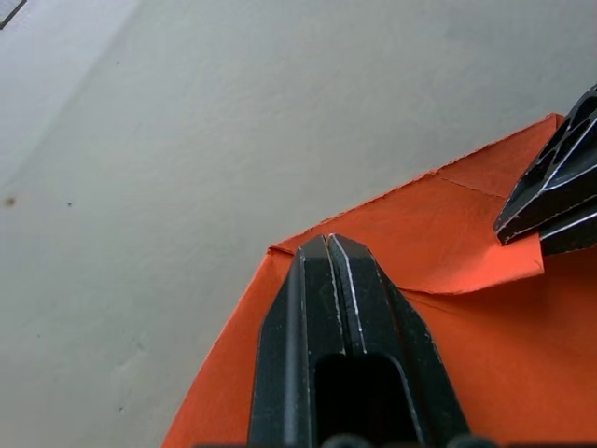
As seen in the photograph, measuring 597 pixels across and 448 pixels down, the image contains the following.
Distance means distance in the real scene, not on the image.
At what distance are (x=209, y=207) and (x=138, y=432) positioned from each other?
64mm

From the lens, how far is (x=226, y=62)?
14.0 centimetres

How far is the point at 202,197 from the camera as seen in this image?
11.9 centimetres

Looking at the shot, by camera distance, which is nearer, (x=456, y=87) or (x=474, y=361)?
(x=474, y=361)

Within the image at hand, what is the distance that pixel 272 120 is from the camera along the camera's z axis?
0.128 m

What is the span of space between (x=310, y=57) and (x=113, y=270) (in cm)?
10.1

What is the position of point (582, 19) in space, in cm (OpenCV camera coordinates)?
(9.9, -7.1, 12.7)

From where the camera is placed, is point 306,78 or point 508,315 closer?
point 508,315

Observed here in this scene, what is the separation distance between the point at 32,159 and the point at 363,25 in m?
0.132

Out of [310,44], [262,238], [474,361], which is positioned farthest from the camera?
[310,44]

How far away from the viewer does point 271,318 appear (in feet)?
0.223

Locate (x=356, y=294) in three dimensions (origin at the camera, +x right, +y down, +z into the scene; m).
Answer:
(0.010, 0.013, 0.065)

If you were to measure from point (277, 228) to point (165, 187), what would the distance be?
0.041 meters

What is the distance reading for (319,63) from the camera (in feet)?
0.446

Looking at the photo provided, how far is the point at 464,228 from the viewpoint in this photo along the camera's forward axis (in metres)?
0.104

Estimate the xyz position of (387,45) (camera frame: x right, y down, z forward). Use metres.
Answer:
(0.033, -0.065, 0.135)

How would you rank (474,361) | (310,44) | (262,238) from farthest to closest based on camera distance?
(310,44) → (262,238) → (474,361)

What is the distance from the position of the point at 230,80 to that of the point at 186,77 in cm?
1.8

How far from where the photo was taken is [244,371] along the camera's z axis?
0.288 ft

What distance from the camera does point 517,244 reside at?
0.094m

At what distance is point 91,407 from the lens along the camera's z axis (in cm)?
9.5

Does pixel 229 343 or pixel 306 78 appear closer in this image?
pixel 229 343

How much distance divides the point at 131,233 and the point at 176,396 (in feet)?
0.169
